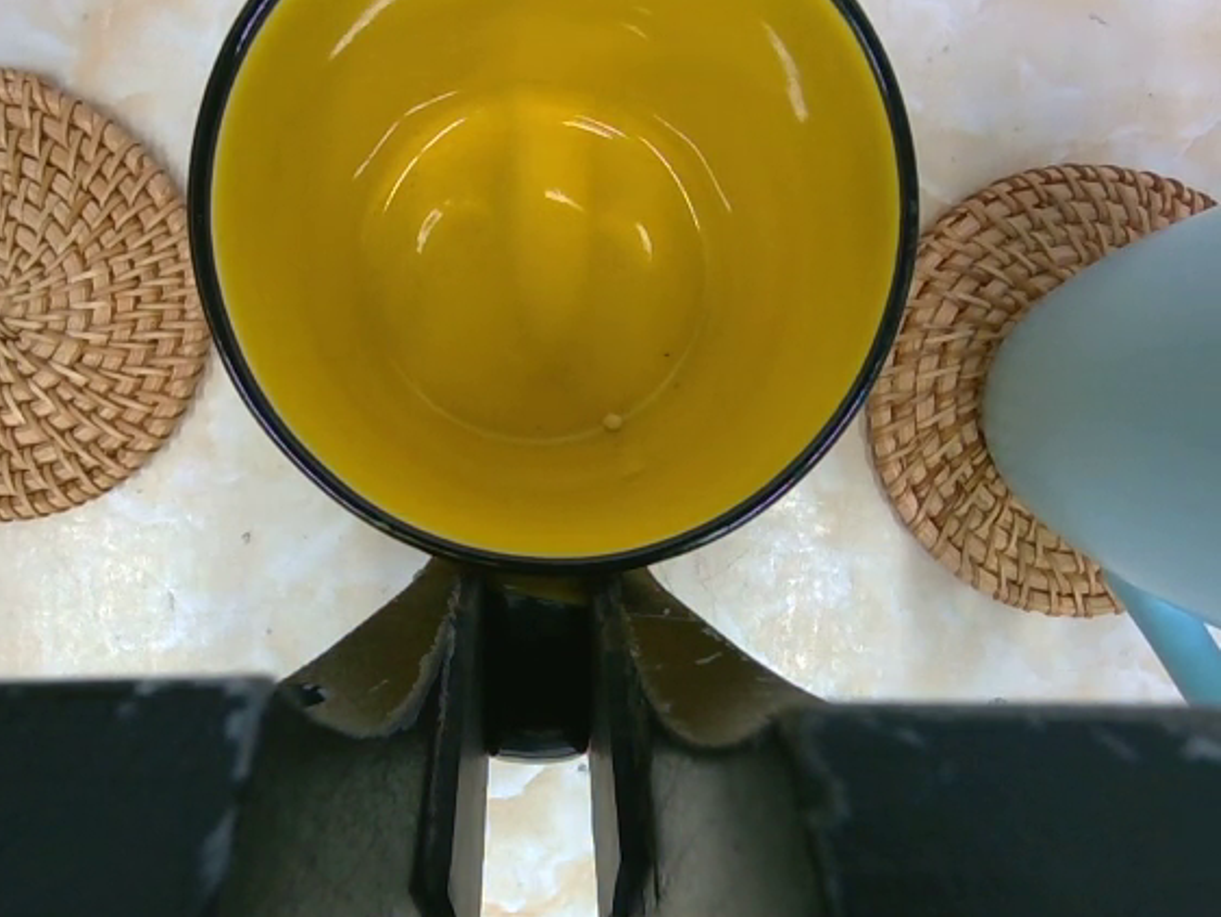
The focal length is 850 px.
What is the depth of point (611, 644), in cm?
9.4
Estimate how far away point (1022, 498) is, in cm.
19.0
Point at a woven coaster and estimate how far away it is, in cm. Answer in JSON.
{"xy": [20, 333], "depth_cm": 18.6}
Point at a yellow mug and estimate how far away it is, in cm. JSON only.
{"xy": [552, 187], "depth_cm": 13.9}
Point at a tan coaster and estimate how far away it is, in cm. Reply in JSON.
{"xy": [1035, 229], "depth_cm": 19.7}
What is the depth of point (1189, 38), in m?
0.201
